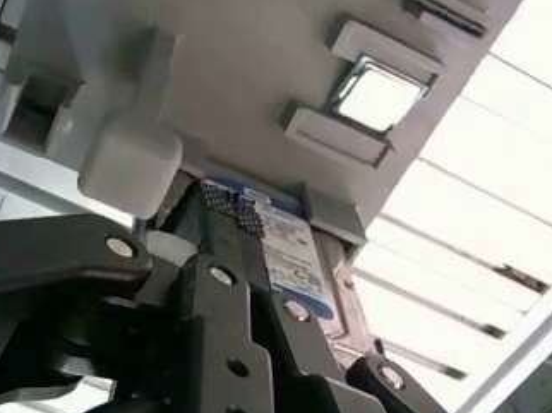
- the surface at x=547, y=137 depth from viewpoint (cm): 39.8
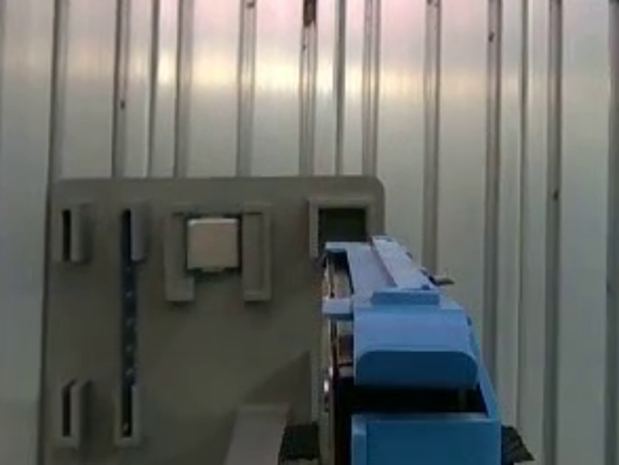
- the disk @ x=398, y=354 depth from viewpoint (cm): 11.8
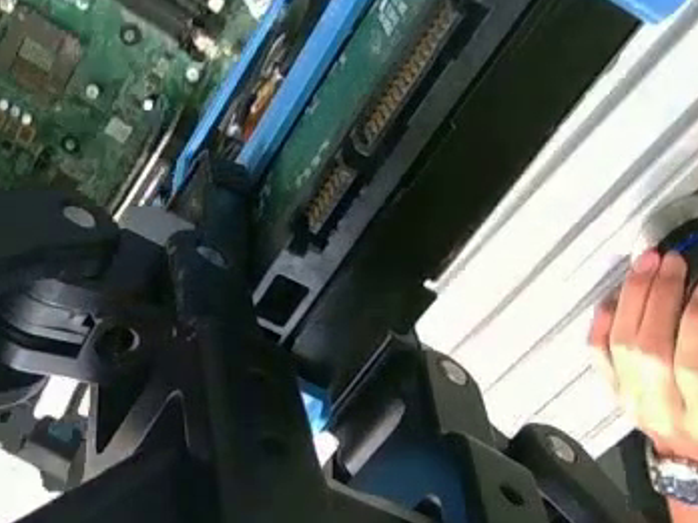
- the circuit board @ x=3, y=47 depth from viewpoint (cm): 42.1
